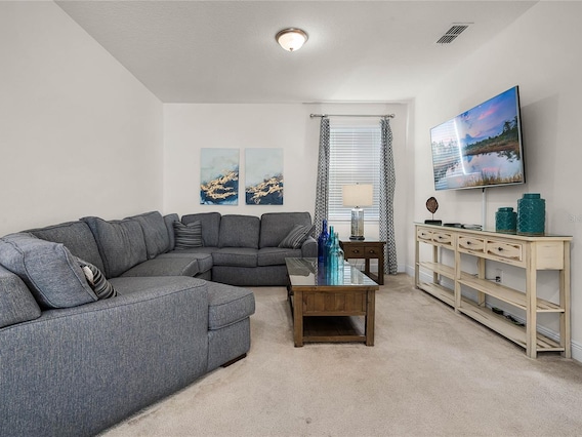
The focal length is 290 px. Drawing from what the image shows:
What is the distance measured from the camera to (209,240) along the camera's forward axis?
169 inches

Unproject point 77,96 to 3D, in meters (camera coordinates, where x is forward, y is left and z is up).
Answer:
(2.51, 1.89, 1.07)

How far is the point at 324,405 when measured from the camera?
5.02 ft

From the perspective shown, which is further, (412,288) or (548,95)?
(412,288)

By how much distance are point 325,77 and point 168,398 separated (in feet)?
11.8

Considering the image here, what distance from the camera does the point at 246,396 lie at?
5.22 ft

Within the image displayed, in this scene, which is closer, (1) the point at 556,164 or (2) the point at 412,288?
(1) the point at 556,164

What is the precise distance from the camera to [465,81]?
331 cm

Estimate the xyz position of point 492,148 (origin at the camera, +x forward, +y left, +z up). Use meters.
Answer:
(2.72, -1.79, 0.63)

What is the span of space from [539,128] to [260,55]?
259cm

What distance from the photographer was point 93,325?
1.23m

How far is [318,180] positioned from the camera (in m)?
4.61

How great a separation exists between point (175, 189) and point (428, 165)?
3788mm

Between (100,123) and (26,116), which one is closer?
(26,116)

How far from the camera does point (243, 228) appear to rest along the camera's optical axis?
14.1 feet

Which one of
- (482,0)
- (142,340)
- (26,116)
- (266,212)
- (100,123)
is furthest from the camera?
(266,212)

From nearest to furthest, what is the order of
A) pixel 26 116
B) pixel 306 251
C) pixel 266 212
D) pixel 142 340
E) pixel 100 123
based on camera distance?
1. pixel 142 340
2. pixel 26 116
3. pixel 100 123
4. pixel 306 251
5. pixel 266 212

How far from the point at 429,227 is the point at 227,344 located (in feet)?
8.45

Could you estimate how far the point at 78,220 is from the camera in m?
2.51

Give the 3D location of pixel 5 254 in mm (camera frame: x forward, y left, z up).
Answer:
(1273, 1292, -165)

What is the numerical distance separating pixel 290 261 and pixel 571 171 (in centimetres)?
234

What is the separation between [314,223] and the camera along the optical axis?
467cm

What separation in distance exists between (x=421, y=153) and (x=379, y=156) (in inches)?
24.6
